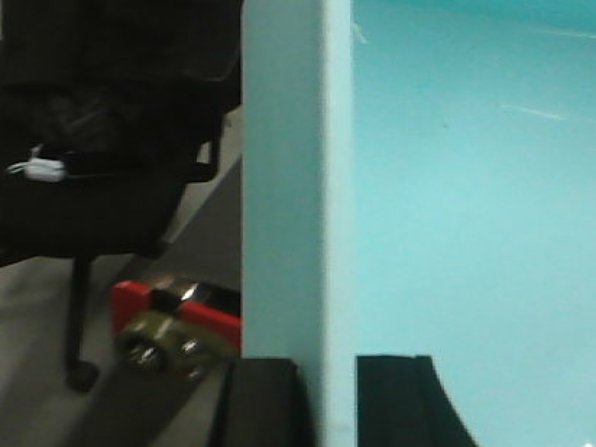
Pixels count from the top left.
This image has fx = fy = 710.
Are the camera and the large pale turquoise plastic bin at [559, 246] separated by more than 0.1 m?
Yes
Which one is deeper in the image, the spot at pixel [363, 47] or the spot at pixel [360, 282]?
The spot at pixel [363, 47]
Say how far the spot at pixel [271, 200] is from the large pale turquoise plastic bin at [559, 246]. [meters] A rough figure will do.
0.11 m
